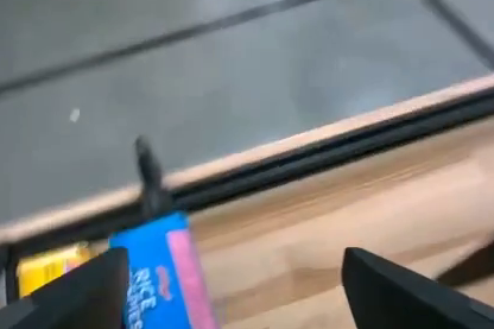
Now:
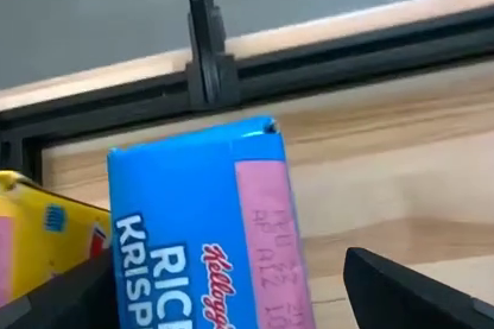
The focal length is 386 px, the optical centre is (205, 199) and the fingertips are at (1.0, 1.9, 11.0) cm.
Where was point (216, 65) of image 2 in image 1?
[157, 194]
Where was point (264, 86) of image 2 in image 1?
[189, 202]
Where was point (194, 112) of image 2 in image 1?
[145, 220]
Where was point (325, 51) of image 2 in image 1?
[222, 179]
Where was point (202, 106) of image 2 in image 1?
[150, 216]
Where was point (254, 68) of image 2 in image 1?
[180, 193]
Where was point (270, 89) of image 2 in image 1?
[194, 203]
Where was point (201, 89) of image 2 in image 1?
[149, 208]
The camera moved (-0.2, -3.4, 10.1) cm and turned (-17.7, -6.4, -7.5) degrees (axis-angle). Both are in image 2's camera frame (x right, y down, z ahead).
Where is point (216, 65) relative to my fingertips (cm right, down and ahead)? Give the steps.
Same point in image 1: (157, 194)
Lens distortion: small
Without the rotation = (157, 194) rotated by (17.7, 6.4, 7.5) degrees = (208, 67)
Disparity in x = 208 - 216 = -8 px, too small to triangulate
Estimated depth: about 18.9 cm
Right of the camera = (x - centre x) * depth / focal length = (216 - 205) * 18.9 / 386 = 0.5 cm
Down from the camera = (y - centre y) * depth / focal length = (65 - 199) * 18.9 / 386 = -6.6 cm
Offset = (right, down, depth) - fingertips = (0.5, -6.6, 18.9) - (1.0, 1.9, 11.0) = (-0.5, -8.5, 7.9) cm
Would closing now pinch that exact spot? no
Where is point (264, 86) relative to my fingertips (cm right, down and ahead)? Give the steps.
Same point in image 1: (189, 202)
Lens distortion: small
Without the rotation = (189, 202) rotated by (17.7, 6.4, 7.5) degrees = (241, 80)
Disparity in x = 241 - 264 = -23 px
Pixels from centre = 241 - 205 = 36 px
Depth = (focal length * move right - pixels from centre * move ahead) / disparity = (386 * (-0.2) - 36 * 10.1) / (-23) = (-77.2 - 363.6) / (-23) = -440.8 / (-23) = 19.2 cm
Right of the camera = (x - centre x) * depth / focal length = (264 - 205) * 19.2 / 386 = 2.9 cm
Down from the camera = (y - centre y) * depth / focal length = (86 - 199) * 19.2 / 386 = -5.6 cm
Offset = (right, down, depth) - fingertips = (2.9, -5.6, 19.2) - (1.0, 1.9, 11.0) = (1.9, -7.5, 8.2) cm
Would closing now pinch that exact spot? no
